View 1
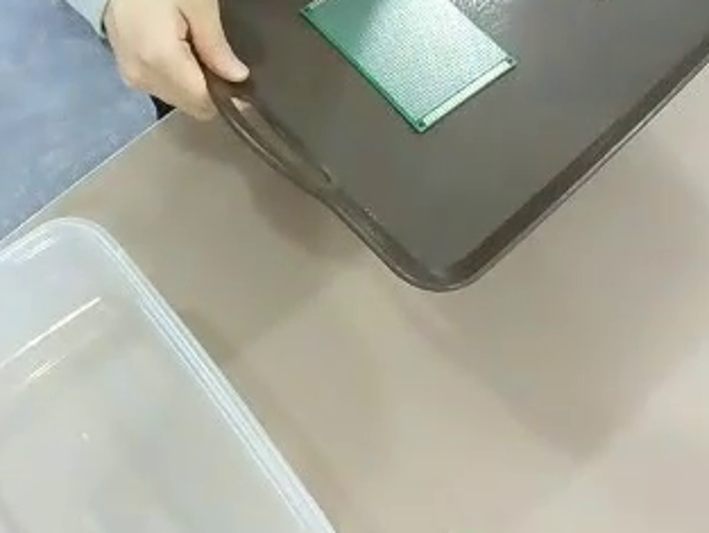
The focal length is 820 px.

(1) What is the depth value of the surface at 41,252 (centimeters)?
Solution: 51 centimeters
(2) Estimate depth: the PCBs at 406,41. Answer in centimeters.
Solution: 50 centimeters
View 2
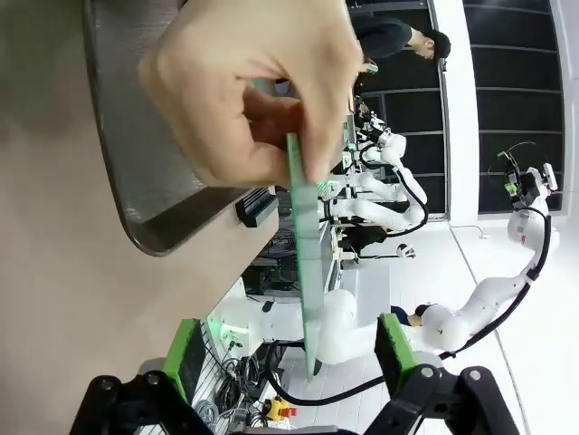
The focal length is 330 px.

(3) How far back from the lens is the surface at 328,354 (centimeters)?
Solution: 80 centimeters
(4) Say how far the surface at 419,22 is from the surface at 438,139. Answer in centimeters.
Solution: 221 centimeters
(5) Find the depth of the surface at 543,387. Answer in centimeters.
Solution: 215 centimeters
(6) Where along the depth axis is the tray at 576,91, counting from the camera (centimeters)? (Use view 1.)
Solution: 48 centimeters
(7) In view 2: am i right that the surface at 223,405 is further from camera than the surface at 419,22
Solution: no
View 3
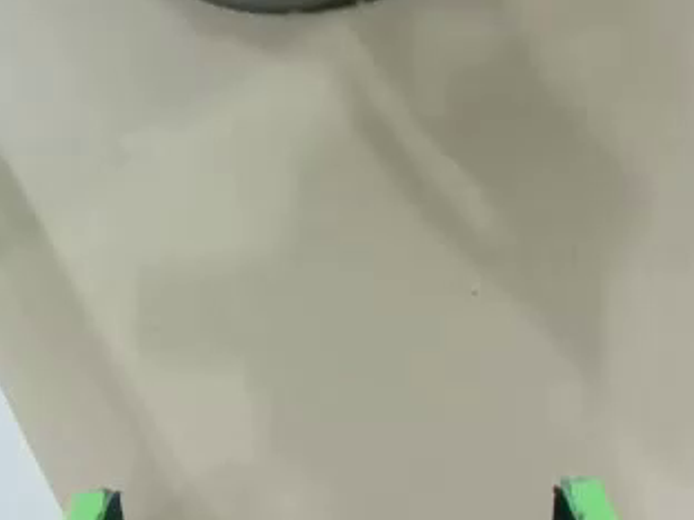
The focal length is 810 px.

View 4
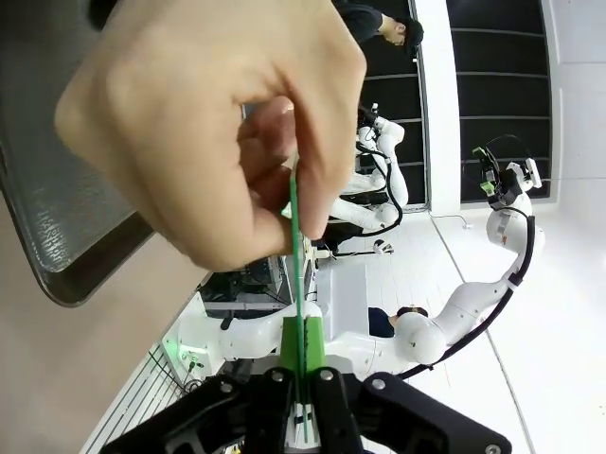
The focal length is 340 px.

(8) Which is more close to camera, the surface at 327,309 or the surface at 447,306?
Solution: the surface at 447,306
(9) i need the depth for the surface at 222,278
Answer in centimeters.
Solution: 244 centimeters
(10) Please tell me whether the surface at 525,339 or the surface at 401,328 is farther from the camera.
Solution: the surface at 525,339
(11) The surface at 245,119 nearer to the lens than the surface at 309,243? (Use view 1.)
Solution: yes
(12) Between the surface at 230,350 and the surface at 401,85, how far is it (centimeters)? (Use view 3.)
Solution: 11 centimeters
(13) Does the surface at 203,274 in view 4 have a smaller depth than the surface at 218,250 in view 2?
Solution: no
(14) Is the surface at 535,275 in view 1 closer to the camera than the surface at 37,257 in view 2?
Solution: no
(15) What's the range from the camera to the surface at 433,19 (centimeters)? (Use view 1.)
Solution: 51 centimeters
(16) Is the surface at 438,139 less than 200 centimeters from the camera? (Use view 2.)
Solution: no
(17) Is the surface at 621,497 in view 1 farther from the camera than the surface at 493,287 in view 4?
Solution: no
